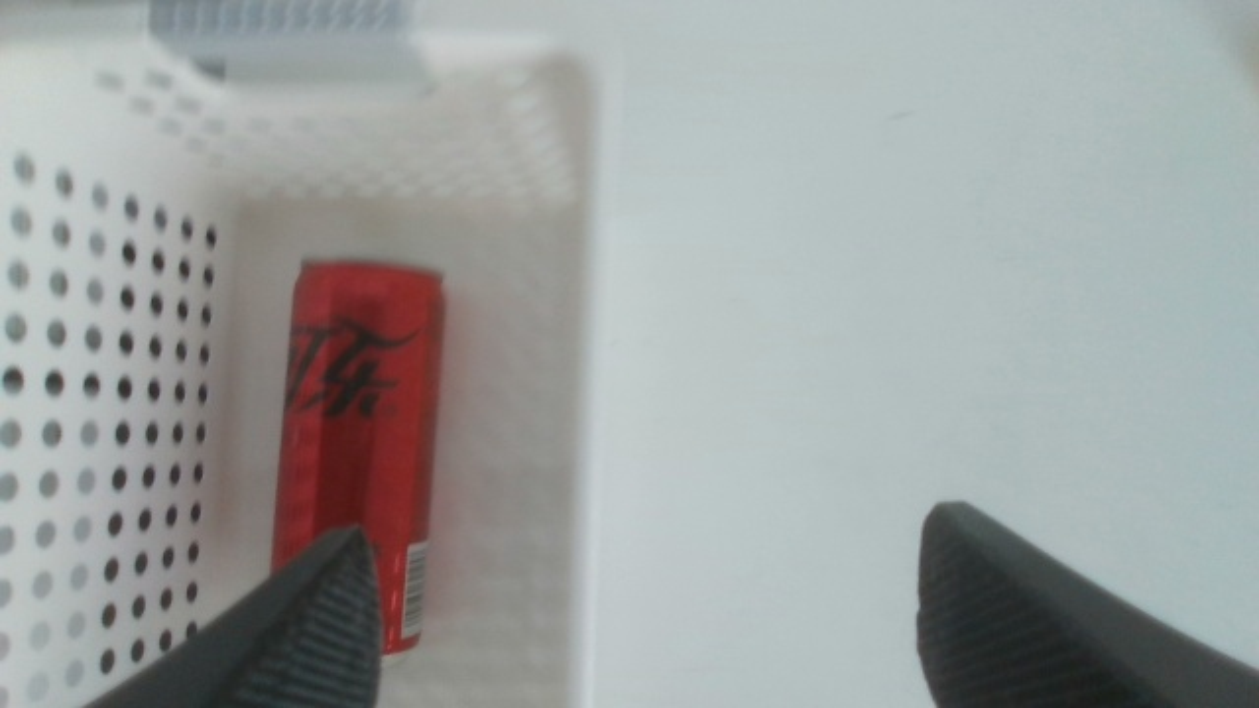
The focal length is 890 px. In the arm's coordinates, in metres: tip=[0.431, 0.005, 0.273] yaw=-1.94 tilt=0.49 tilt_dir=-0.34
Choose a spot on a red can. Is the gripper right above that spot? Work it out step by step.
Red can: at (368, 307)
Where the gripper would land: (658, 506)
Offset right in the picture ≈ -0.096 m
Offset up in the picture ≈ 0.072 m
Picture right, in the arm's axes = (cos(yaw), sin(yaw)) = (cos(-1.94), sin(-1.94)) = (-0.361, -0.933)
Picture up, in the arm's axes = (-sin(yaw), cos(yaw)) = (0.933, -0.361)
Move = offset right × picture right + offset up × picture up = -0.096 × (-0.361, -0.933) + 0.072 × (0.933, -0.361) = (0.102, 0.064) m
Goal = tip + move = (0.431, 0.005) + (0.102, 0.064) = (0.533, 0.069) m
Length of the move = √(0.102² + 0.064²) = 0.120 m
Lined up (within 0.02 m)? 0.120 ≥ 0.02, so no
